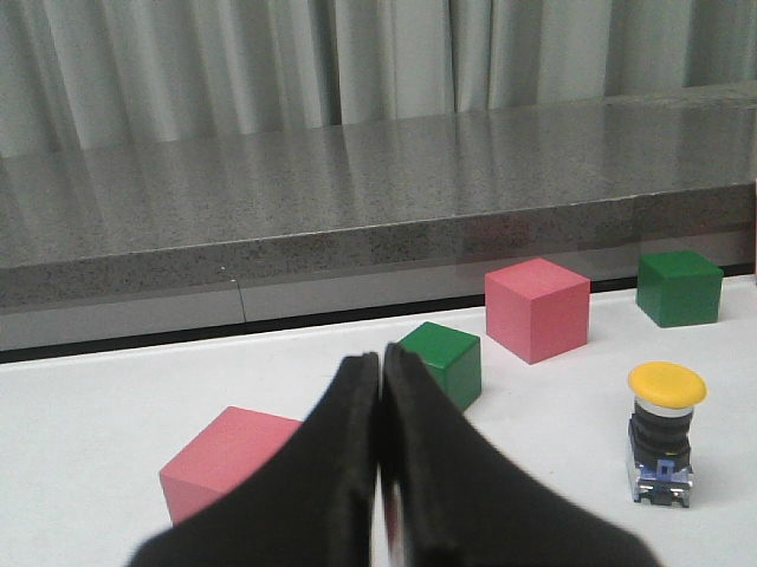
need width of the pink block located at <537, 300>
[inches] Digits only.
3.2
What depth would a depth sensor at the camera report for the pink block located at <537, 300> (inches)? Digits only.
17.7
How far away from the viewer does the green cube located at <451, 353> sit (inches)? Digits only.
15.9
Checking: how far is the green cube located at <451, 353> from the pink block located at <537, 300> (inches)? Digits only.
3.6
